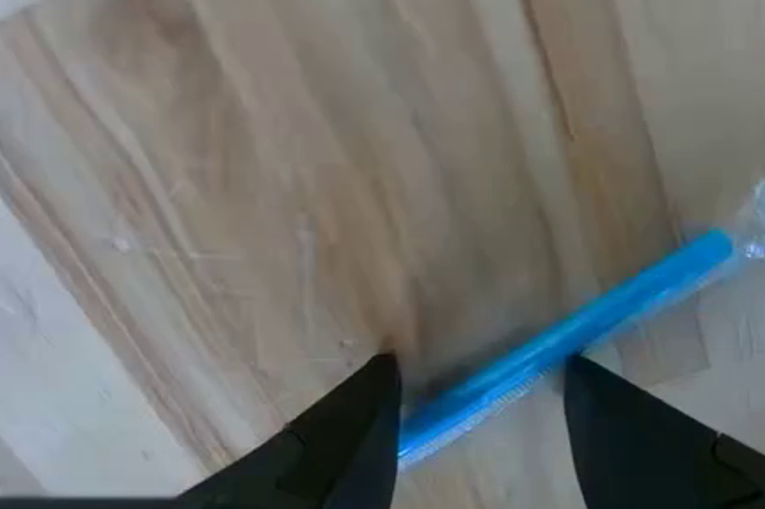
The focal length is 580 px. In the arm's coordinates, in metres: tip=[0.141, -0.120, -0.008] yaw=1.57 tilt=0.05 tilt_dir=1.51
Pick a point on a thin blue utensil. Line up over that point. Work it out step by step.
Thin blue utensil: at (599, 320)
Spot straight below the gripper: (495, 390)
Gap right in the picture ≈ 0.018 m
Gap up in the picture ≈ 0.015 m
Picture right, in the arm's axes = (cos(yaw), sin(yaw)) = (cos(1.57), sin(1.57)) = (0.001, 1.000)
Picture up, in the arm's axes = (-sin(yaw), cos(yaw)) = (-1.000, 0.001)
Move = gap right × picture right + gap up × picture up = 0.018 × (0.001, 1.000) + 0.015 × (-1.000, 0.001) = (-0.015, 0.018) m
New position = tip + move = (0.141, -0.120) + (-0.015, 0.018) = (0.126, -0.102) m
Distance to move = √((-0.015)² + 0.018²) = 0.023 m
Lined up already (within 0.02 m)? 0.023 ≥ 0.02, so no
